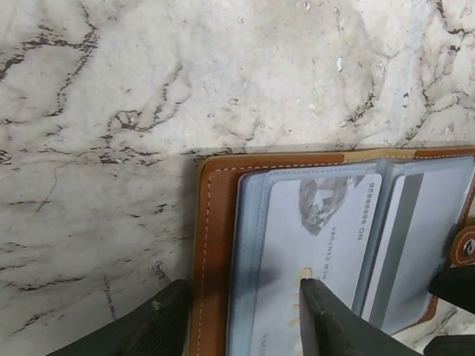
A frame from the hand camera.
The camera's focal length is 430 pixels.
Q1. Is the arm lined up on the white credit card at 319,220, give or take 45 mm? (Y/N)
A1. Y

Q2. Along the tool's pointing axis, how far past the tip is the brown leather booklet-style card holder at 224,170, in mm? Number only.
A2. 19

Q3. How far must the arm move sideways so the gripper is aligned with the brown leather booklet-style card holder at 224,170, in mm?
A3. left 5

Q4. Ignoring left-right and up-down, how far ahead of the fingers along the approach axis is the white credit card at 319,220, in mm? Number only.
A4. 27

